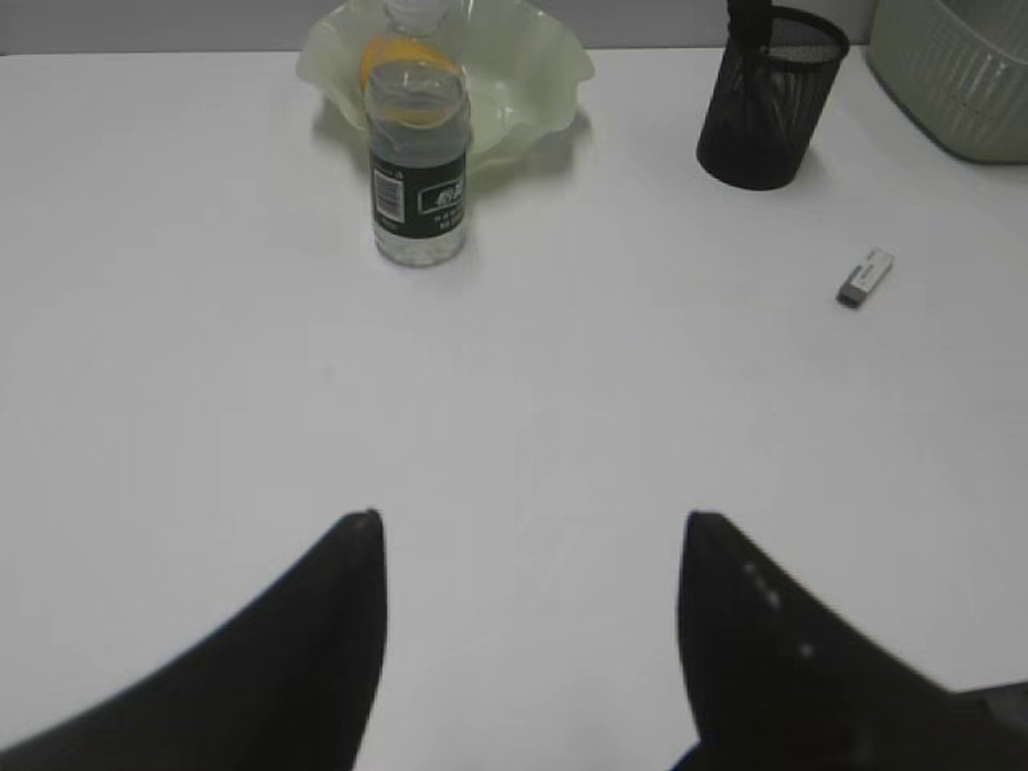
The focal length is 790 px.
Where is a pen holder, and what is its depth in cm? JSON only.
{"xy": [773, 87], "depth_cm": 53.0}
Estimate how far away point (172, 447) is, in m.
0.40
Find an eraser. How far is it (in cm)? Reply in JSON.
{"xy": [864, 277], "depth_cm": 51.3}
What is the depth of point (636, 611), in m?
0.36
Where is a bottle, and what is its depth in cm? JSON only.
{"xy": [415, 87], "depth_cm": 43.5}
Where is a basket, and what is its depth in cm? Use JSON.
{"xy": [948, 57], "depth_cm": 61.0}
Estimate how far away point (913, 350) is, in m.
0.49
